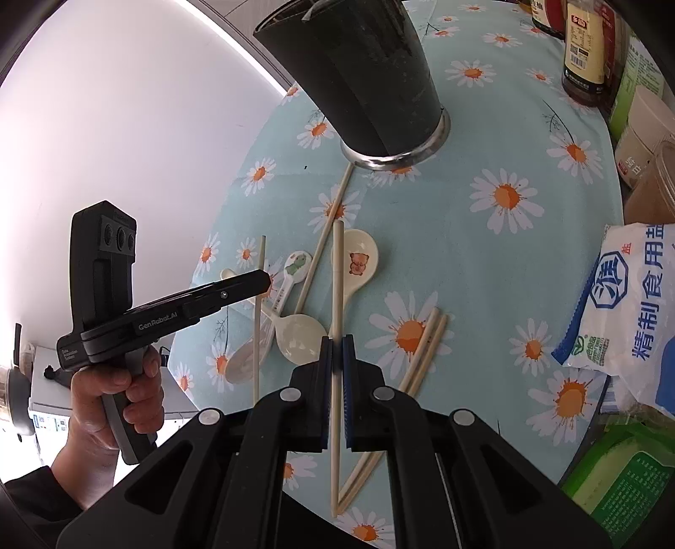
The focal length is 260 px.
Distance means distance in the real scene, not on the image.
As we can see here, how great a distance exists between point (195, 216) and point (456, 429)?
156.1 centimetres

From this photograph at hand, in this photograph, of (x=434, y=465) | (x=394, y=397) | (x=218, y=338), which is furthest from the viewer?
(x=218, y=338)

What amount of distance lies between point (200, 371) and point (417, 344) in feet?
0.87

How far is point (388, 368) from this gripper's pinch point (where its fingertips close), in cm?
7.2

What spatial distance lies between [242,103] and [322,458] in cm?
173.5

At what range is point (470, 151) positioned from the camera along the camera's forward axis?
0.19 meters

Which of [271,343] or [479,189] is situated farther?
[271,343]

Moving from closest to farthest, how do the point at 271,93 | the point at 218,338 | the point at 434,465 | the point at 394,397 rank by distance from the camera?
the point at 434,465 → the point at 394,397 → the point at 218,338 → the point at 271,93

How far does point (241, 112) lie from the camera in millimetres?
1284

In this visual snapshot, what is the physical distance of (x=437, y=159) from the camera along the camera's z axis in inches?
7.98

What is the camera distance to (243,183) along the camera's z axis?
0.33m

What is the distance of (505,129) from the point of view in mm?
174

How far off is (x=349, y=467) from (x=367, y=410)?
14.9 cm

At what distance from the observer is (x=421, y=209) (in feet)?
0.66

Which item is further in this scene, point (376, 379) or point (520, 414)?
point (520, 414)

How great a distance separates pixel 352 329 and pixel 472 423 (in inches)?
5.71

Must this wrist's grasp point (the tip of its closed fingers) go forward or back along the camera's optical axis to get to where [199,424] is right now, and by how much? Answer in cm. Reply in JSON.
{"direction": "back", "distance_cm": 7.0}

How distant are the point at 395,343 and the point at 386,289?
0.140 ft

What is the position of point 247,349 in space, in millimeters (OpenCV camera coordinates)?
(-83, 65, 231)

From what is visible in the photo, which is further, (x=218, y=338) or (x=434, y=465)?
(x=218, y=338)

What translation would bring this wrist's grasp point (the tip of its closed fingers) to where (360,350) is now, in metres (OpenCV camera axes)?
(0.019, 0.018, 0.067)

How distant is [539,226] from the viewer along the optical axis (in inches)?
5.82

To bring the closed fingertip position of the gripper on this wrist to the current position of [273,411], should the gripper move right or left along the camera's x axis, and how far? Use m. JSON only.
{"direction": "left", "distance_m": 0.020}

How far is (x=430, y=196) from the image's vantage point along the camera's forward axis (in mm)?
198

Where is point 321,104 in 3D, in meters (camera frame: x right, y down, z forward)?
(-0.011, -0.145, 0.179)

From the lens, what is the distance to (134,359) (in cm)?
14.7

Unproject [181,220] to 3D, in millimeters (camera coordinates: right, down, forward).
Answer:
(-865, -335, 1244)
